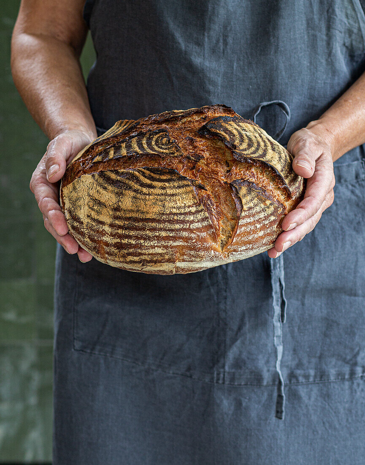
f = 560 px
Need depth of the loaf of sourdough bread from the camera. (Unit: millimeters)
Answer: 560 millimetres
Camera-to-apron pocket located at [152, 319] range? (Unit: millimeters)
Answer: 719 millimetres
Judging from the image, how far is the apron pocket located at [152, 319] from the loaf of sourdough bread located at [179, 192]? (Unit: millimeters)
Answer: 222 millimetres
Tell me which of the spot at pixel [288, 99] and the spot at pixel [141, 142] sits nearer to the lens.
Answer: the spot at pixel [141, 142]
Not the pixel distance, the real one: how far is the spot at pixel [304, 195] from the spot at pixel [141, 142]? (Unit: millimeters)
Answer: 182 millimetres
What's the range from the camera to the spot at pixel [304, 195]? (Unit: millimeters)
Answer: 598 millimetres
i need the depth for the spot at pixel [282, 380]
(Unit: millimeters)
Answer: 691 millimetres
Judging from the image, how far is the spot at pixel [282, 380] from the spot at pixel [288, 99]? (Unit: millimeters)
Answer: 344 millimetres
